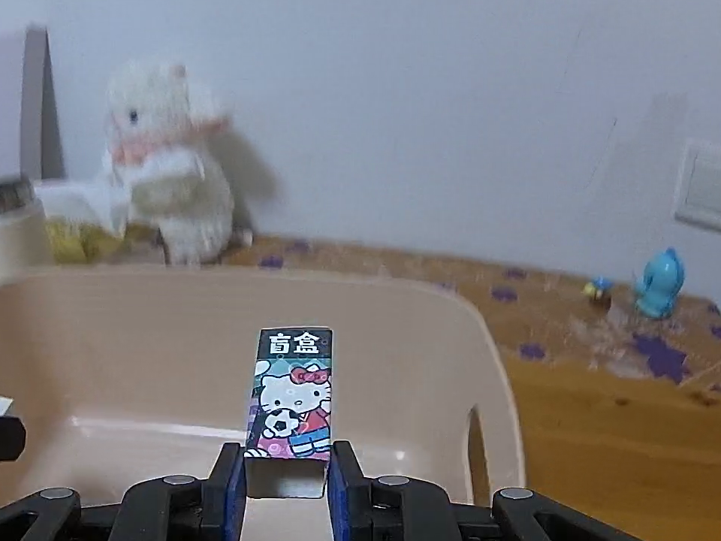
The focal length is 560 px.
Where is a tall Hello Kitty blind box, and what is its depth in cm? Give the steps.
Pixel: (293, 395)
Opposite edges: (251, 390), (332, 395)
Apparent size = sqrt((332 - 251)^2 + (395 - 390)^2) = 81 px
True size ≈ 2.1 cm
Depth = focal length * true size / apparent size = 560 * 2.1 / 81 = 14.5 cm
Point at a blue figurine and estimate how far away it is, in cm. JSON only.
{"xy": [659, 282], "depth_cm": 47.8}
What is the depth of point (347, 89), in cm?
56.8
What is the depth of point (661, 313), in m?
0.491
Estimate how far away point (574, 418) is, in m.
0.376
